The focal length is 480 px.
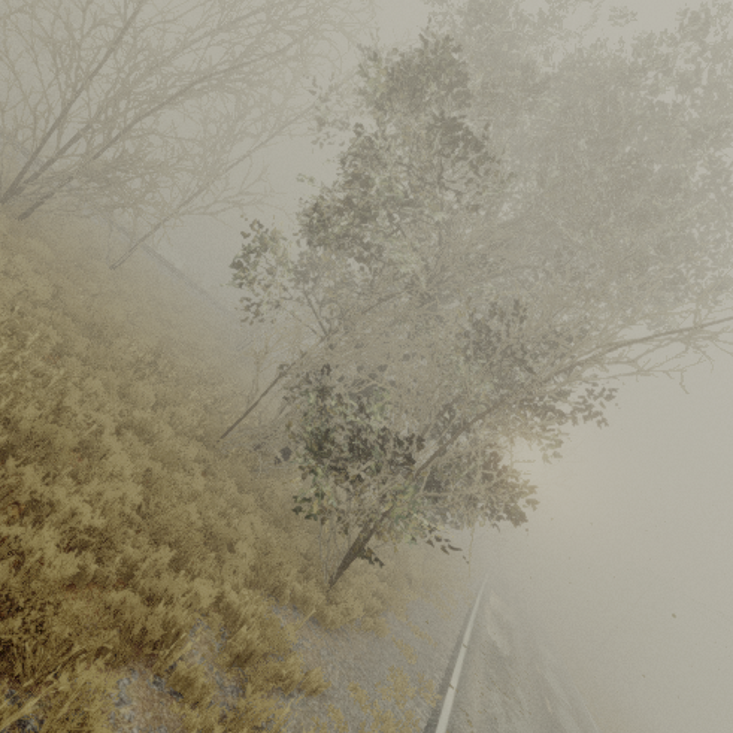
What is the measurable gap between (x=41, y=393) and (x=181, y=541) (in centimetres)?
313

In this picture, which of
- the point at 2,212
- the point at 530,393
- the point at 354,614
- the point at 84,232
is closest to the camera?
the point at 354,614

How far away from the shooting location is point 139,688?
494 centimetres

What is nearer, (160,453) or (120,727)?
(120,727)

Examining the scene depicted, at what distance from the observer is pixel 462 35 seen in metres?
13.9

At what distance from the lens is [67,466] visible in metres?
7.09

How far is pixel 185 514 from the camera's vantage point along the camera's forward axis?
7333 millimetres

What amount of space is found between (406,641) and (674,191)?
12756 mm

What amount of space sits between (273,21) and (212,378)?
451 inches

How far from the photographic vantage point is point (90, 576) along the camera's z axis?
18.5 feet

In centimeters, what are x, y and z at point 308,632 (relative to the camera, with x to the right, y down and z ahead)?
(-95, 454, 845)

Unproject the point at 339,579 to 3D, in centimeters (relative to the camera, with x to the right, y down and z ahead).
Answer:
(-53, 465, 1070)

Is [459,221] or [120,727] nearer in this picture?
[120,727]

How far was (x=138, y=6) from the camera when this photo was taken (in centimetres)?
1303

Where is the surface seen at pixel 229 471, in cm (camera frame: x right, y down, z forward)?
(-299, 229, 1099)

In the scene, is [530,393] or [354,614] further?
[530,393]

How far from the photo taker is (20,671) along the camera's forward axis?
4030mm

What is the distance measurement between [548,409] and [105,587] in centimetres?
900

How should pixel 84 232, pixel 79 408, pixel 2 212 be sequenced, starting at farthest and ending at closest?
pixel 84 232
pixel 2 212
pixel 79 408

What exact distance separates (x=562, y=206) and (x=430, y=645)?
12961 millimetres

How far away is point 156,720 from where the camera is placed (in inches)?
188
